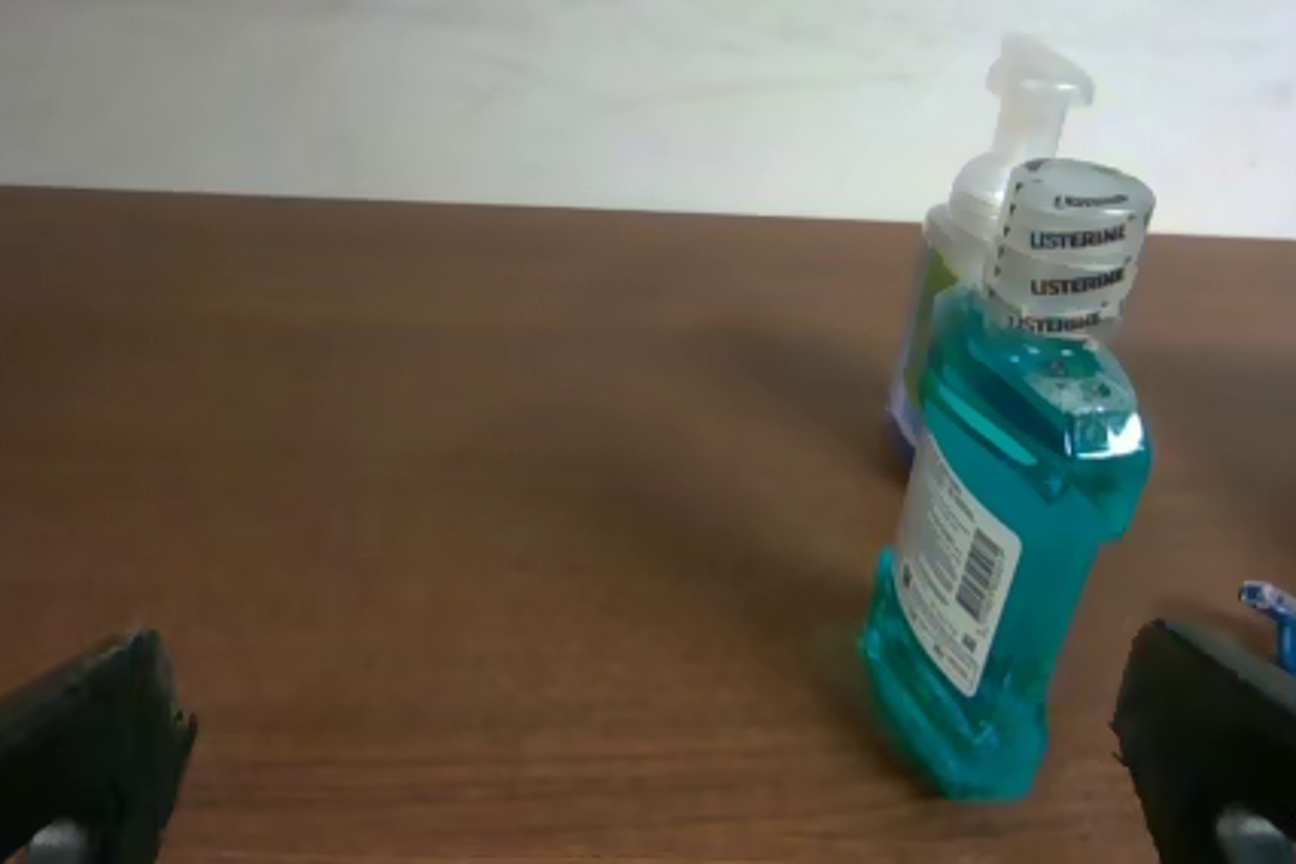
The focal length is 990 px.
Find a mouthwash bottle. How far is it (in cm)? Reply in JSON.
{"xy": [1035, 457], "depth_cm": 22.5}
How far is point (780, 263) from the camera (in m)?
0.578
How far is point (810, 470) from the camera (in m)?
0.406
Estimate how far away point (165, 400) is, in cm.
42.1
